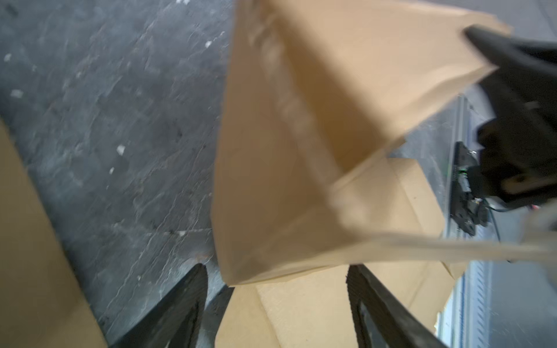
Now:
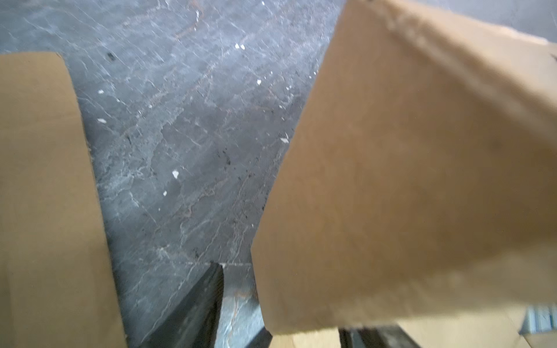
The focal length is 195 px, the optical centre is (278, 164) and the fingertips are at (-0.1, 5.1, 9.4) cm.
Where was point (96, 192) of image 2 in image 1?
[27, 175]
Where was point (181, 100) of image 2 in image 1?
[116, 66]
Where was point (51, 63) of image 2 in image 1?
out of view
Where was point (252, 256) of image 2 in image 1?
[211, 222]
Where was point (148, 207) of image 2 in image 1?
[94, 185]
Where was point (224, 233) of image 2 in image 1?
[181, 203]
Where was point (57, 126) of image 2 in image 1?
out of view
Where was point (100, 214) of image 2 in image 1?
[37, 198]
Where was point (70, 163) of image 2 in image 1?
out of view
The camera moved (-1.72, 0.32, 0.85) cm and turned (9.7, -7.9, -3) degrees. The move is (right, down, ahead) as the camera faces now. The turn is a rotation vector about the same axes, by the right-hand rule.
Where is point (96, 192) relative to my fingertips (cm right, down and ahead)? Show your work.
In image 1: (27, 175)
Lens distortion: small
Corrected for the turn = (27, 175) rotated by (-9.7, 7.9, 3) degrees = (84, 194)
Parallax in x = 84 − 96 = -12 px
Pixels from centre = 84 − 278 = -194 px
Depth = (focal length × move right − pixels from centre × move ahead) / parallax = (195 × (-1.72) − (-194) × 0.85) / (-12) = (-335.4 − (-164.9)) / (-12) = -170.5 / (-12) = 14.2 cm
Right of the camera = (x − centre x) × depth / focal length = (96 − 278) × 14.2 / 195 = -13.3 cm
Down from the camera = (y − centre y) × depth / focal length = (192 − 164) × 14.2 / 195 = 2.0 cm
From the fingertips = (right, down, depth) − fingertips = (-13.3, 2.0, 14.2) − (-0.1, 5.1, 9.4) = (-13.2, -3.1, 4.8) cm
Is that point where the fingertips would close? no
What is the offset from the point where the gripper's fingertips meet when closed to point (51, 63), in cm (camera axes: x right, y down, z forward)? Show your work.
In image 1: out of view, so can't triangulate
Depth ≈ 14.5 cm
Right of the camera ≈ -17.0 cm
Down from the camera ≈ -7.0 cm
From the fingertips = (right, down, depth) − fingertips = (-17.0, -7.0, 14.5) − (-0.1, 5.1, 9.4) = (-16.9, -12.1, 5.1) cm
Is that point where the fingertips would close? no
